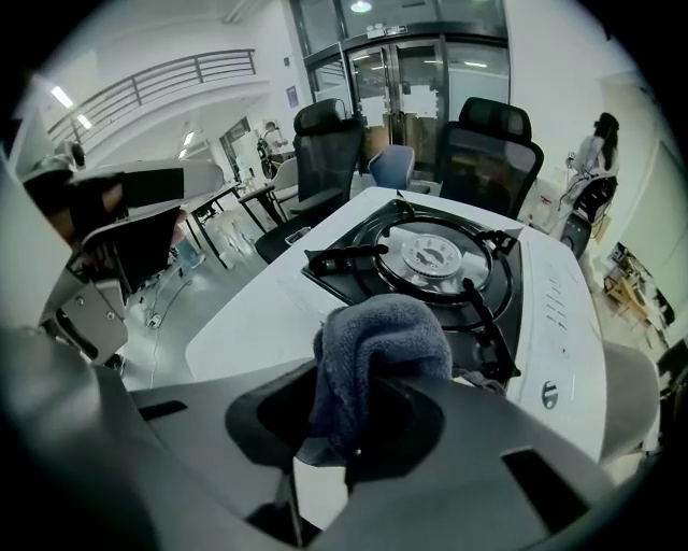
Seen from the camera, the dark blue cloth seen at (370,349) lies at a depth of 8.1 cm.
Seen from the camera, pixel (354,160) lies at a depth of 70.5 cm.
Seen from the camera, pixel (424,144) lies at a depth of 208.0 cm.
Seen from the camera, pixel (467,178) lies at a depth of 62.0 cm.
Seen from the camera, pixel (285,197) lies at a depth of 162.7 cm.
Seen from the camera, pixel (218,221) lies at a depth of 169.4 cm.
